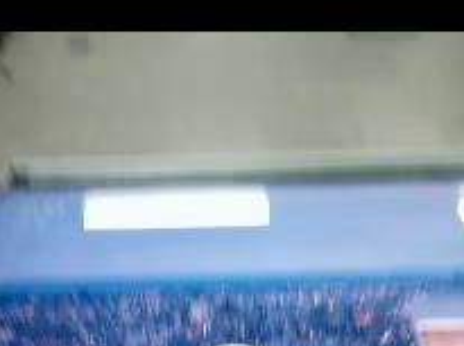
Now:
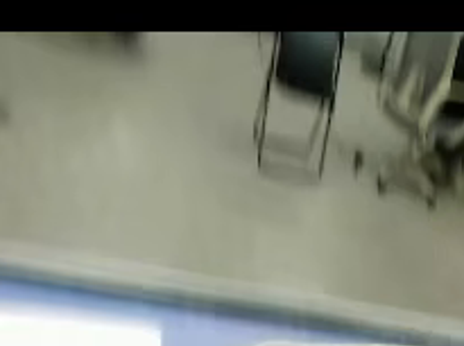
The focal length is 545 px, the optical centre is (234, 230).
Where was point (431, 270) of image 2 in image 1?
out of view
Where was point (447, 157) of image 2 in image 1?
out of view
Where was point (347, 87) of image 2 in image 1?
out of view
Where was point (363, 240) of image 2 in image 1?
out of view
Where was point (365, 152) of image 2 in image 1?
out of view
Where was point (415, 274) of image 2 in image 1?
out of view
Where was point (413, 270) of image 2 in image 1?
out of view
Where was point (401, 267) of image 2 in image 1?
out of view
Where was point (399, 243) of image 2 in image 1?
out of view
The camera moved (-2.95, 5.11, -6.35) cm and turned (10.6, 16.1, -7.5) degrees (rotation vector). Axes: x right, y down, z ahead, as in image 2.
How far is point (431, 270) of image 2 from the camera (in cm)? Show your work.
Same point in image 1: out of view, so can't triangulate
Depth by eye ≈ 101.4 cm
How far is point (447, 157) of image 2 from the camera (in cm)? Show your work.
Same point in image 1: out of view, so can't triangulate
Depth by eye ≈ 120.8 cm
